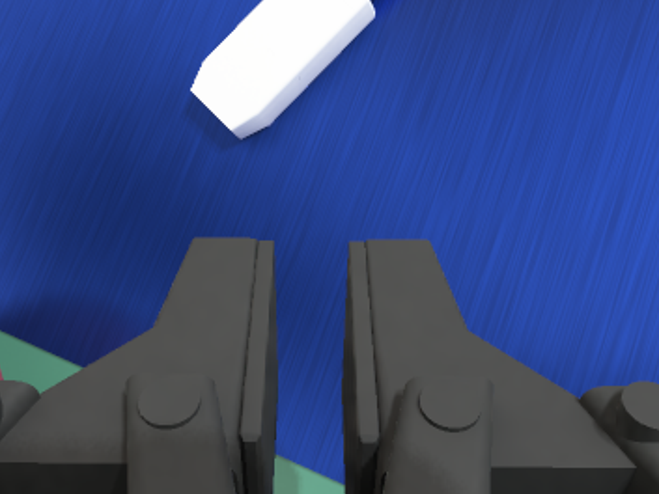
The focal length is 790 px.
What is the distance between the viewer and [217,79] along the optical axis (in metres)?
0.153

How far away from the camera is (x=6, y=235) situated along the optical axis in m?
0.168

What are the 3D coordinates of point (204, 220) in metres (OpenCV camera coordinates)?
(-0.025, -0.005, 0.154)

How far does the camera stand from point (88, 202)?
0.163m

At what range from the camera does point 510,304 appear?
132 mm

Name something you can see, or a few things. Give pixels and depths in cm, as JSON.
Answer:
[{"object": "plug", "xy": [297, 30], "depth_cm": 15.0}]

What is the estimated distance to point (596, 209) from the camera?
13.2 cm

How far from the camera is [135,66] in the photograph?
16.9 cm

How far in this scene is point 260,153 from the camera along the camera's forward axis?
15.4 centimetres

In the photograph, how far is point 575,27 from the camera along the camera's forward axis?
0.141m
